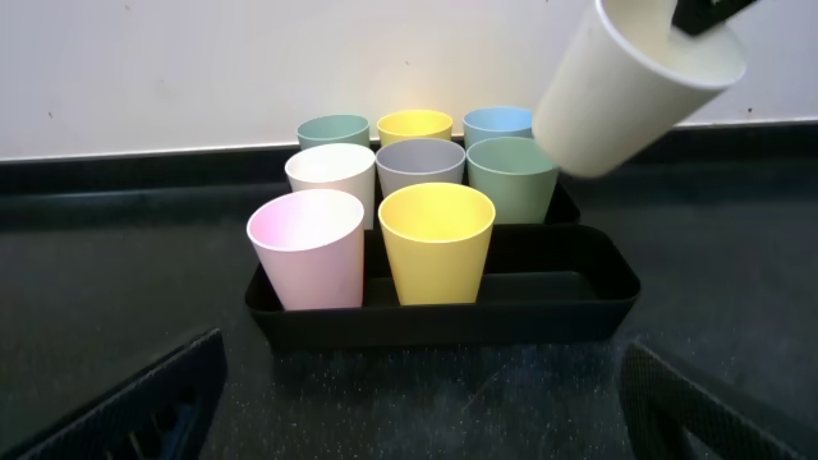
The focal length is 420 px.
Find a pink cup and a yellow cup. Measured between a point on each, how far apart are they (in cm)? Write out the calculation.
Pink cup: at (304, 228), depth ≈ 28.8 cm
Yellow cup: at (436, 216), depth ≈ 30.4 cm
Offset in the image plane ≈ 9.3 cm
Depth offset = 30.4 − 28.8 = 1.6 cm
Distance = √(offset in the image plane² + depth offset²) = √(9.3² + 1.6²) = 9.4 cm
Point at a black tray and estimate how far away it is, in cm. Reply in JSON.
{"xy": [560, 281], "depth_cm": 33.0}
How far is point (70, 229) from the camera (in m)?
0.452
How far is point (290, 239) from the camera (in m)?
0.282
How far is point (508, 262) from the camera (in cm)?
33.5
